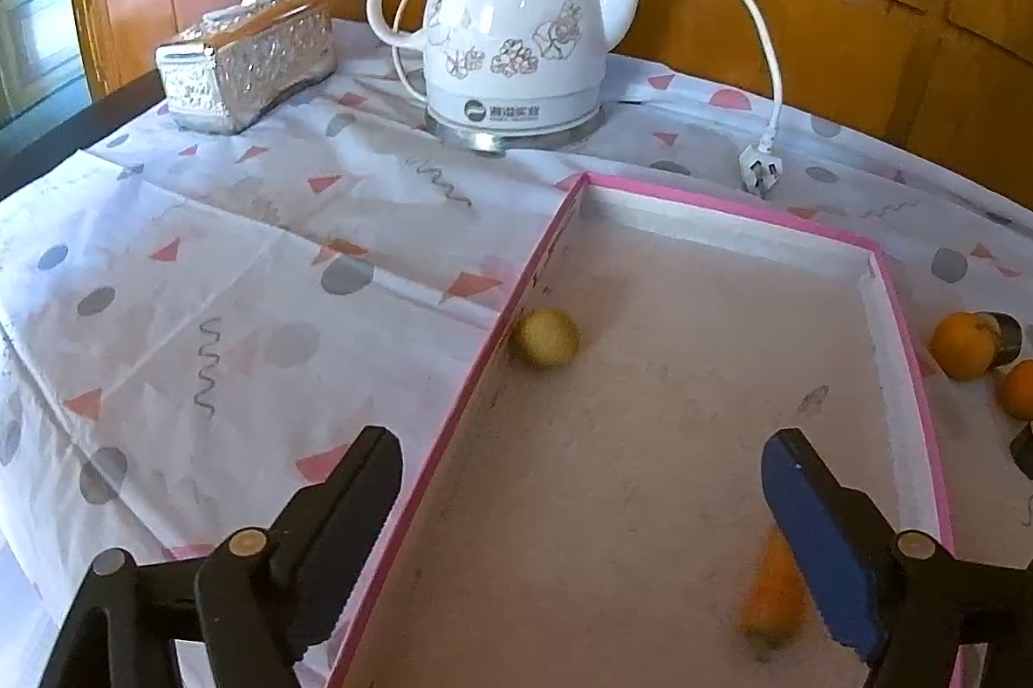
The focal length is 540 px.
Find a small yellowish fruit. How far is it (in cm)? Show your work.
Pixel: (548, 339)
Endpoints: (514, 337), (578, 337)
Apparent size = 578 - 514 = 64 px
Actual size ≈ 2.7 cm
Depth = focal length · actual size / apparent size = 540 · 2.7 / 64 = 22.8 cm
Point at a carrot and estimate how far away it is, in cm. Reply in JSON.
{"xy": [776, 603], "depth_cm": 14.7}
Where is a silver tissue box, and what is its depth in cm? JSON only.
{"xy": [242, 60], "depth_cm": 38.9}
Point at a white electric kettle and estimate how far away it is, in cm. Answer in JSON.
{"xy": [519, 32], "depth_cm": 34.1}
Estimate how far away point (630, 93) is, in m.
0.475
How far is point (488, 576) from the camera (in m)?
0.160
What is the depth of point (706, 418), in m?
0.220
